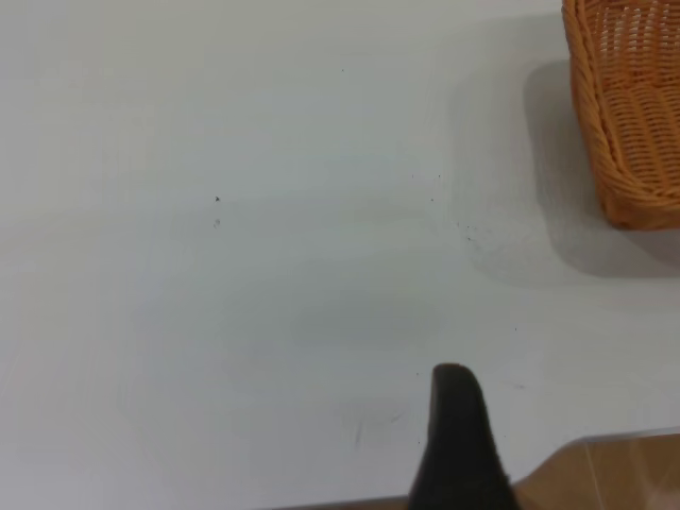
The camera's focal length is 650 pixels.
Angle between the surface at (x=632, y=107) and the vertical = 89 deg
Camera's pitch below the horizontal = 62 deg
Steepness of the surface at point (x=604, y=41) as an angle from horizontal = 75 deg
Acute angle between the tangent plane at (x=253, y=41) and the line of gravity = 90 deg
